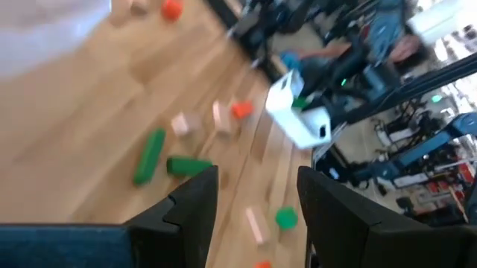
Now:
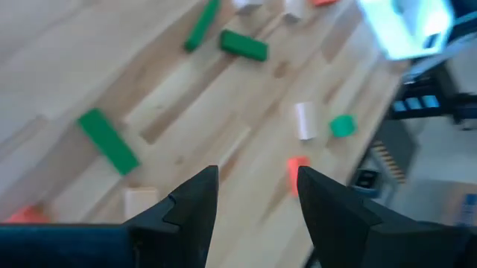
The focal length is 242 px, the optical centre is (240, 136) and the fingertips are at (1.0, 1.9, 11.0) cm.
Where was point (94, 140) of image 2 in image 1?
out of view
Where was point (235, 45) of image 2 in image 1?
[182, 167]
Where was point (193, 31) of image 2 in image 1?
[142, 163]
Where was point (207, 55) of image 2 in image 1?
[158, 184]
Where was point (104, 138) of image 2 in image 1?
out of view
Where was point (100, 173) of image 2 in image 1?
out of view
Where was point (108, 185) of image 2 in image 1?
out of view
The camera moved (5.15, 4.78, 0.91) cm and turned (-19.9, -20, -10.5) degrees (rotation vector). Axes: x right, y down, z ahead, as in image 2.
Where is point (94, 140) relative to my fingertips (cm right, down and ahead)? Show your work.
In image 1: out of view, so can't triangulate
Depth ~ 24.5 cm
Right of the camera = (x - centre x) * depth / focal length = (94 - 240) * 24.5 / 242 = -14.8 cm
Down from the camera = (y - centre y) * depth / focal length = (140 - 136) * 24.5 / 242 = 0.4 cm
From the fingertips = (right, down, depth) - fingertips = (-14.8, 0.4, 24.5) - (1.0, 1.9, 11.0) = (-15.8, -1.5, 13.5) cm
Is that point where the fingertips would close? no
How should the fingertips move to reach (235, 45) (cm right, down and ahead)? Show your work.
In image 1: (182, 167)
Lens distortion: small
With the camera's turn undone = (182, 167) rotated by (19.9, 20, 10.5) degrees = (271, 78)
Shift in x = 271 - 235 = 36 px
Pixels from centre = 271 - 240 = 31 px
Depth = (focal length * move right - pixels from centre * move ahead) / shift = (242 * 5.15 - 31 * 0.91) / 36 = (1246.3 - 28.21) / 36 = 1218.09 / 36 = 33.8 cm
Right of the camera ~ -0.6 cm
Down from the camera ~ -12.9 cm
From the fingertips = (right, down, depth) - fingertips = (-0.6, -12.9, 33.8) - (1.0, 1.9, 11.0) = (-1.6, -14.8, 22.8) cm
Is that point where the fingertips would close? no
